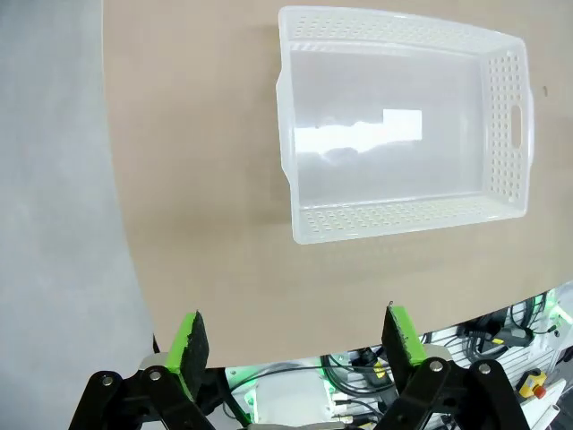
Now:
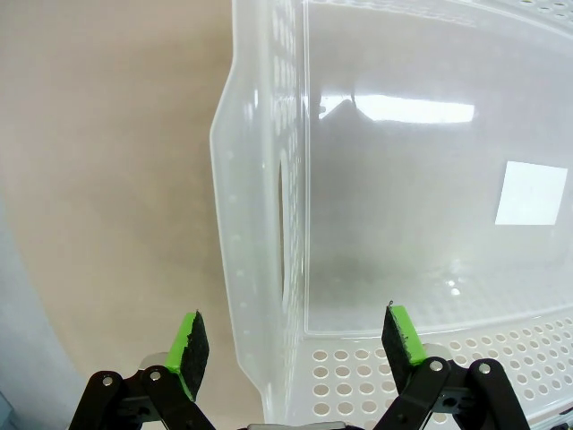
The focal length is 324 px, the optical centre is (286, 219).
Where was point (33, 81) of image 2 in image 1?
[151, 79]
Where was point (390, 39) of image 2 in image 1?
[323, 63]
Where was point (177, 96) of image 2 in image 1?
[236, 89]
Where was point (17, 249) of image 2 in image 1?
[116, 181]
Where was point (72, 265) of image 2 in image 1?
[162, 183]
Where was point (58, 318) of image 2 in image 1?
[138, 230]
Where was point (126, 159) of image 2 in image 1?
[208, 117]
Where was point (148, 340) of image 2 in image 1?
[206, 230]
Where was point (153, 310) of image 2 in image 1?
[213, 204]
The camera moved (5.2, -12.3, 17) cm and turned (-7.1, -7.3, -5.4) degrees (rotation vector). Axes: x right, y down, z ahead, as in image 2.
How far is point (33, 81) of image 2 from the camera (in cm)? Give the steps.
In image 1: (151, 79)
Lens distortion: too large to triangulate
Estimated depth: about 13.0 cm
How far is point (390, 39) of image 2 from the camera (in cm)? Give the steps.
In image 1: (323, 63)
Lens distortion: too large to triangulate
Estimated depth: about 12.1 cm
